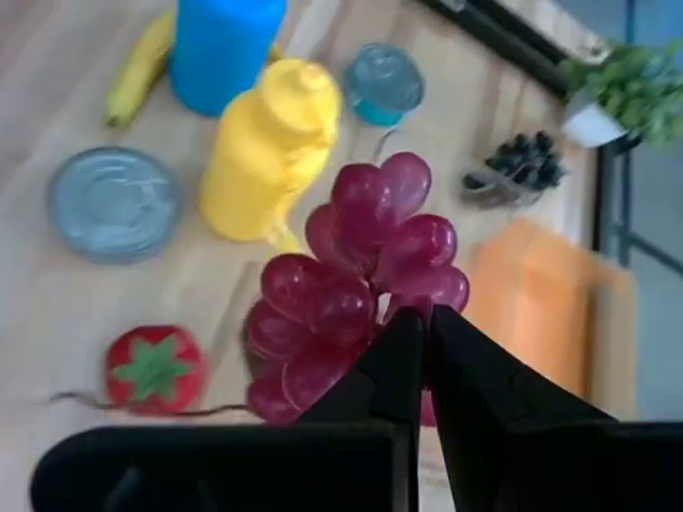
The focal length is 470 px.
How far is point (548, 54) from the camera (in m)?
0.677
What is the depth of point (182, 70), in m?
0.378
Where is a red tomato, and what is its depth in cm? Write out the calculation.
Pixel: (155, 369)
Edge pixels: (155, 326), (155, 414)
Span in pixels = 414 − 326 = 88 px
True span ≈ 5.6 cm
Depth = focal length × true span ÷ span in pixels = 470 × 5.6 ÷ 88 = 29.9 cm
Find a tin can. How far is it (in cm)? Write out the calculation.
Pixel: (383, 78)
Edge pixels: (356, 58), (410, 111)
Span in pixels = √((410 − 356)² + (111 − 58)²) = 76 px
True span ≈ 7.8 cm
Depth = focal length × true span ÷ span in pixels = 470 × 7.8 ÷ 76 = 48.2 cm
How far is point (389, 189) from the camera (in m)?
0.127
